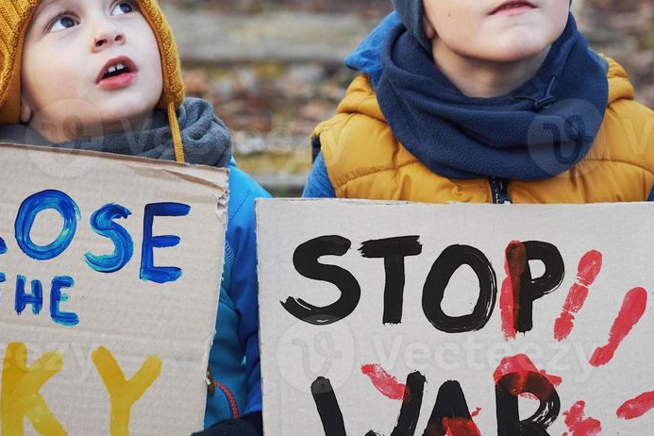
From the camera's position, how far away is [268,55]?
4.82m

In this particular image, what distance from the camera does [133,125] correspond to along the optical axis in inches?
101

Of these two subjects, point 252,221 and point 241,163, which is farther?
point 241,163

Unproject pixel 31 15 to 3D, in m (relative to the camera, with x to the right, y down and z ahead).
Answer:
(-0.56, -0.38, 2.48)

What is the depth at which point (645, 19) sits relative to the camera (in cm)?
509

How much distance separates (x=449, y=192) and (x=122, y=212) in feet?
2.02

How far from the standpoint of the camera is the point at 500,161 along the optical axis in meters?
2.43

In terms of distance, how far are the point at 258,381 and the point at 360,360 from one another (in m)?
0.24

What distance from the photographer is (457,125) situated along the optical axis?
2471mm

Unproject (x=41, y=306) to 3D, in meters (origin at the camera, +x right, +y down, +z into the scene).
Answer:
(-0.51, 0.16, 2.37)

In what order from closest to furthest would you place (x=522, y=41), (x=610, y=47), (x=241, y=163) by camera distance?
1. (x=522, y=41)
2. (x=241, y=163)
3. (x=610, y=47)

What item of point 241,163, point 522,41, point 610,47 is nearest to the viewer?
point 522,41

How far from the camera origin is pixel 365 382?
233cm

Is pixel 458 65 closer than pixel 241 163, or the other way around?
pixel 458 65

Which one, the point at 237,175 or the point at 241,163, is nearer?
the point at 237,175

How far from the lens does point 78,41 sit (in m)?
2.48

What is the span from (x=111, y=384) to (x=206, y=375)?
0.17 metres

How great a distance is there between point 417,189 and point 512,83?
0.28m

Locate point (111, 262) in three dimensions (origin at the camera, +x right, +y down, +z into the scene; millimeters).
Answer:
(-386, 80, 2372)

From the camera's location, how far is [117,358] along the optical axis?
2349 millimetres

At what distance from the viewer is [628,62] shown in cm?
476

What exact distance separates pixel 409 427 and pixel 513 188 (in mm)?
518

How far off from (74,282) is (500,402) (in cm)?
79
